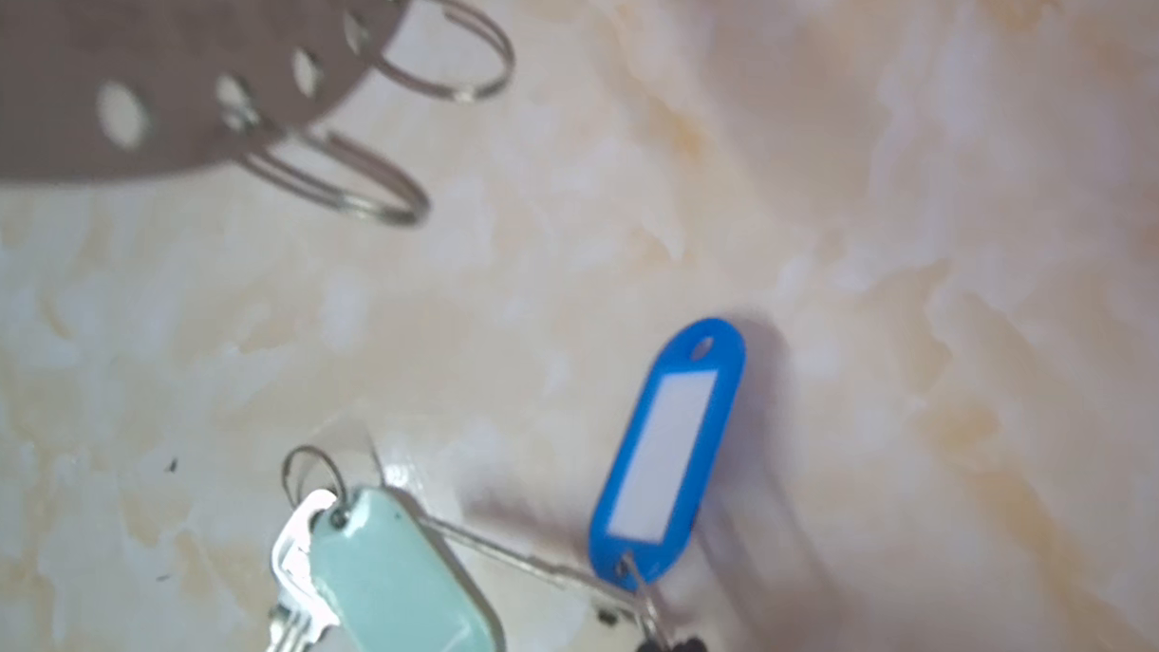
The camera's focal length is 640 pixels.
Query: How wide is the blue tag at (656, 487) from the gripper's point of view?
Result: 18 mm
